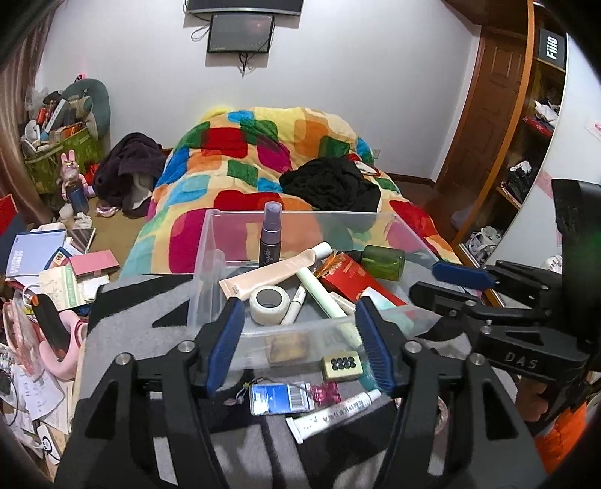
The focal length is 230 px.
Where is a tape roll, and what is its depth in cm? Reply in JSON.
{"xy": [270, 301], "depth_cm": 22.5}
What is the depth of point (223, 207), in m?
0.463
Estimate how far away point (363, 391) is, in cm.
17.6
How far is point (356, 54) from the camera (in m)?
1.239
